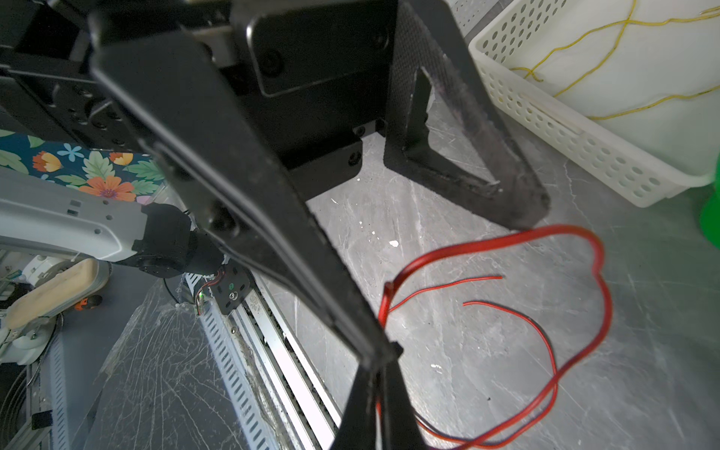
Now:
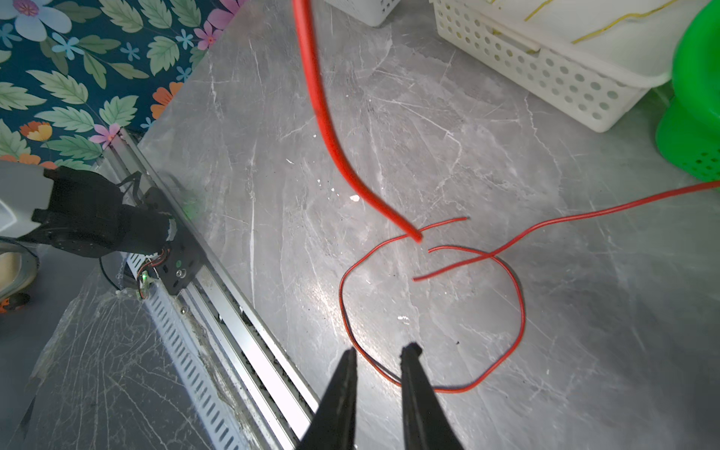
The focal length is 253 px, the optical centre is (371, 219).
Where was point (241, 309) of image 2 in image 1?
[284, 335]
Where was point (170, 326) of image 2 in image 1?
[221, 343]
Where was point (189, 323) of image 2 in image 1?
[237, 343]
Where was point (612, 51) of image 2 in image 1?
[655, 126]
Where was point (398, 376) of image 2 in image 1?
[429, 422]
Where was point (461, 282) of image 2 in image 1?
[494, 339]
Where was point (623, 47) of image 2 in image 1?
[667, 123]
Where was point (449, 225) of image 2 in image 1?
[485, 281]
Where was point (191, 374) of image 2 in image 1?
[237, 391]
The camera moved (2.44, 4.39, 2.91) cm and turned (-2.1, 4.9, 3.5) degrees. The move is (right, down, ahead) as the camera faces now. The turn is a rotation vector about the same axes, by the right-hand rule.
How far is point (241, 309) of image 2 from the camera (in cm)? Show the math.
Same point in image 1: (284, 335)
Lens distortion: small, but non-square pixels can throw off triangulation
Estimated depth ≈ 34.6 cm
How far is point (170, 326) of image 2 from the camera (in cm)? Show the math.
Same point in image 1: (221, 343)
Lens distortion: small, but non-square pixels can throw off triangulation
Estimated depth ≈ 36.8 cm
